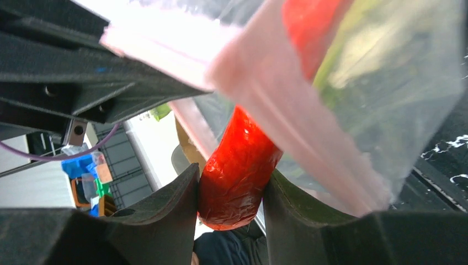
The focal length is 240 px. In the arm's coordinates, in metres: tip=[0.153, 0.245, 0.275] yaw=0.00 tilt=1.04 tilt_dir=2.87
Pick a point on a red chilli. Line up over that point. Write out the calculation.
Red chilli: at (238, 176)
Going straight down, the gripper lands at: (435, 76)
Error right in the picture ≈ 0.032 m, ignoring height (the point only appears left of the landing spot because of the viewpoint)
Error up in the picture ≈ 0.028 m, ignoring height (the point only appears below the landing spot because of the viewpoint)
Picture right, in the arm's axes = (cos(yaw), sin(yaw)) = (cos(0.00), sin(0.00)) = (1.000, 0.000)
Picture up, in the arm's axes = (-sin(yaw), cos(yaw)) = (0.000, 1.000)
Move = error right · picture right + error up · picture up = 0.032 · (1.000, 0.000) + 0.028 · (0.000, 1.000) = (0.032, 0.028) m
Goal = tip + move = (0.153, 0.245) + (0.032, 0.028) = (0.185, 0.273) m
Length of the move = √(0.032² + 0.028²) = 0.043 m
Lined up to begin with (within 0.02 m)? 0.043 ≥ 0.02, so no
